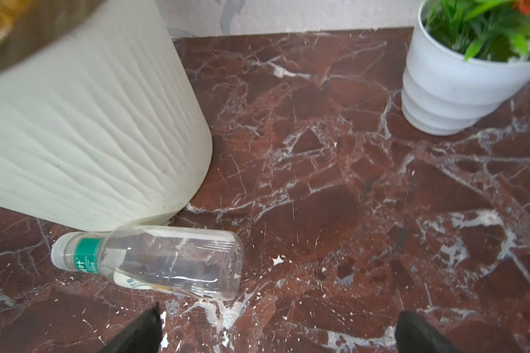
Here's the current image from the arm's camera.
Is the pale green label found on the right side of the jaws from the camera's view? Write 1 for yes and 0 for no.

0

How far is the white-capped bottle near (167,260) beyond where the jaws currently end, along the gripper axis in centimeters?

11.1 cm

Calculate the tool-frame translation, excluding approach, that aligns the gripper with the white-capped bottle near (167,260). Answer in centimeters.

Left: 9.9 cm, then down: 7.3 cm

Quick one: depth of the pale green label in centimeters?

25.2 cm

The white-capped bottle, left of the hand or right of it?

Left

